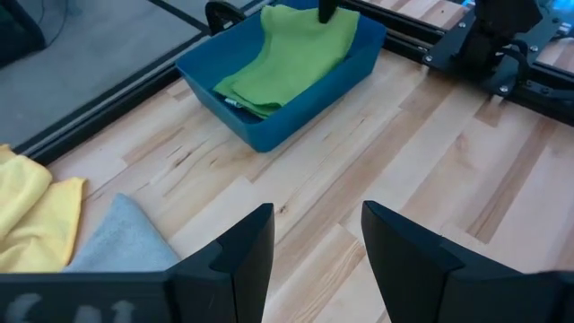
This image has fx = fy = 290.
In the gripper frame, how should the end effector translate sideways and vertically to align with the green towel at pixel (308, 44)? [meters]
Right: 0.016 meters; up: 0.076 meters.
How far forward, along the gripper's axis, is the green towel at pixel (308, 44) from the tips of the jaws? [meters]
~0.369 meters.
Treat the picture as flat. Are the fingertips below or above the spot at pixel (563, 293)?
Above.
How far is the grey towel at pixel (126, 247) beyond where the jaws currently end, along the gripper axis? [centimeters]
~16.5 centimeters.
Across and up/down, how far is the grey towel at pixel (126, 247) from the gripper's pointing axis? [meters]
Left: 0.187 meters; down: 0.135 meters.
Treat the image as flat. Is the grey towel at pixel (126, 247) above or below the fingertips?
Below.
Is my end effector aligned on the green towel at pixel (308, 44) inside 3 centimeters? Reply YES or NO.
NO.
